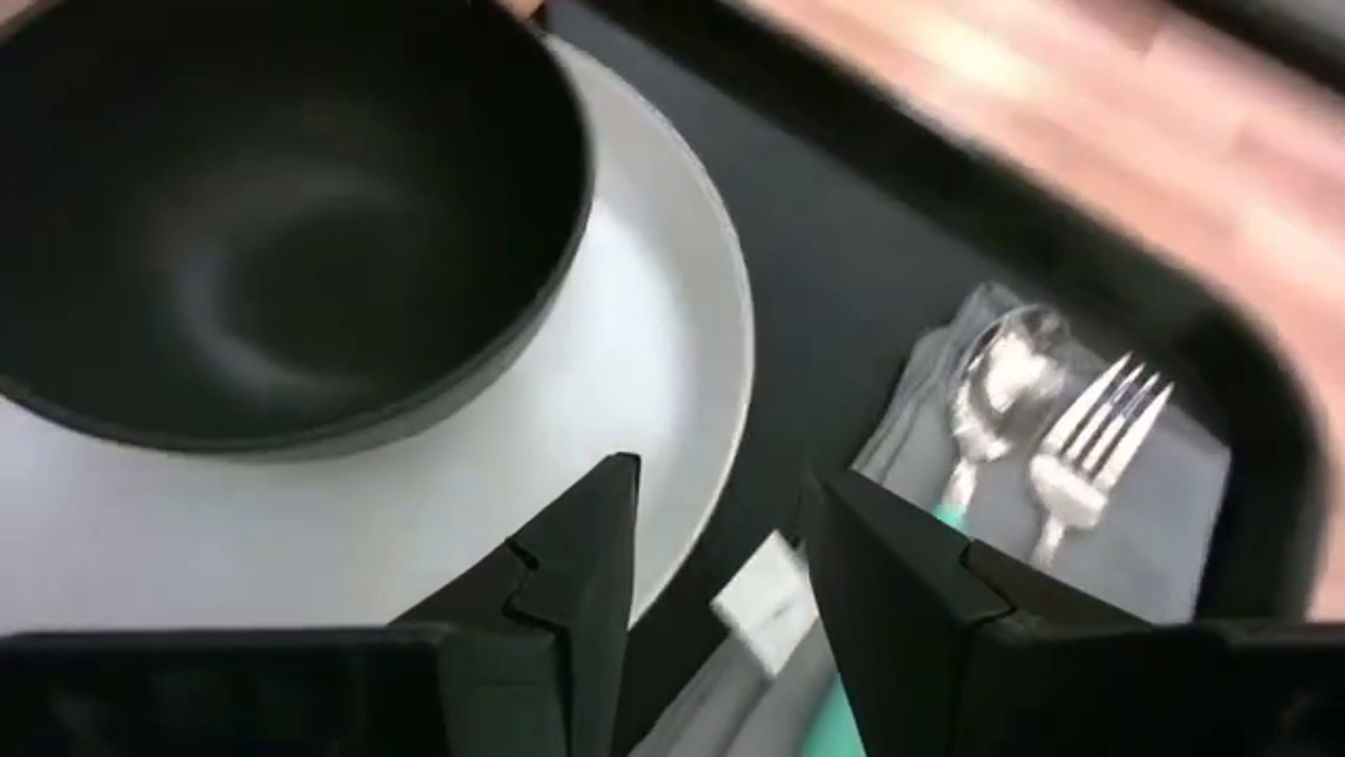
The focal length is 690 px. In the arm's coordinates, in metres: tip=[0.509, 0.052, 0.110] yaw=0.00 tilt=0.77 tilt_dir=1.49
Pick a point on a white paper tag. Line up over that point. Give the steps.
White paper tag: pixel (763, 606)
Going straight down, the gripper lands at: (681, 571)
Error right in the picture ≈ 0.023 m
Error up in the picture ≈ -0.010 m
Picture right, in the arm's axes = (cos(yaw), sin(yaw)) = (cos(0.00), sin(0.00)) = (1.000, 0.000)
Picture up, in the arm's axes = (-sin(yaw), cos(yaw)) = (0.000, 1.000)
Move = error right · picture right + error up · picture up = 0.023 · (1.000, 0.000) + (-0.010) · (0.000, 1.000) = (0.023, -0.010) m
Goal = tip + move = (0.509, 0.052) + (0.023, -0.010) = (0.532, 0.042) m
Length of the move = √(0.023² + (-0.010)²) = 0.025 m
Lined up before the move (within 0.02 m)? 0.025 ≥ 0.02, so no
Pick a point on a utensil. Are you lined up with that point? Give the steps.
Utensil: pixel (1095, 438)
Going straight down, the gripper lands at: (681, 571)
Error right in the picture ≈ 0.153 m
Error up in the picture ≈ 0.051 m
Picture right, in the arm's axes = (cos(yaw), sin(yaw)) = (cos(0.00), sin(0.00)) = (1.000, 0.000)
Picture up, in the arm's axes = (-sin(yaw), cos(yaw)) = (0.000, 1.000)
Move = error right · picture right + error up · picture up = 0.153 · (1.000, 0.000) + 0.051 · (0.000, 1.000) = (0.153, 0.051) m
Goal = tip + move = (0.509, 0.052) + (0.153, 0.051) = (0.662, 0.103) m
Length of the move = √(0.153² + 0.051²) = 0.161 m
Lined up (within 0.02 m)? 0.161 ≥ 0.02, so no
